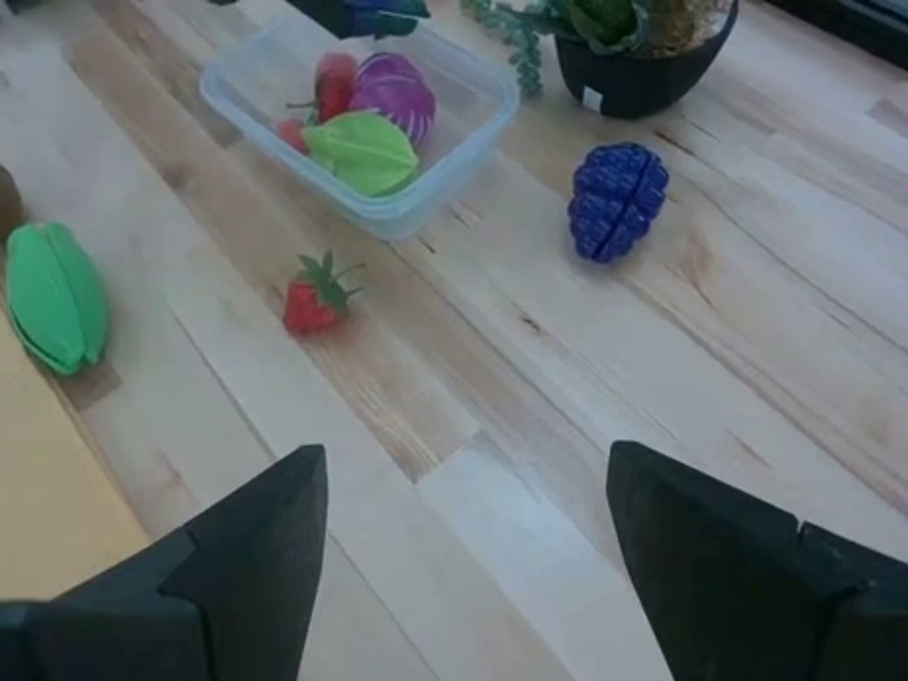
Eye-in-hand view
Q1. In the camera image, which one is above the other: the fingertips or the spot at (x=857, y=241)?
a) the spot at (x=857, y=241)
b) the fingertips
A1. a

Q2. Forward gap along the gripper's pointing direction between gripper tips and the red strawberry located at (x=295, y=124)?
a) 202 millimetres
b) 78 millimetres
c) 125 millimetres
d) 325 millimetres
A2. d

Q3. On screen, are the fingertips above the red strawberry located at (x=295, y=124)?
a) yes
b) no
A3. b

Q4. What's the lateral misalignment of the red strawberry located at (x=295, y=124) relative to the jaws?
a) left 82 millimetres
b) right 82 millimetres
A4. a

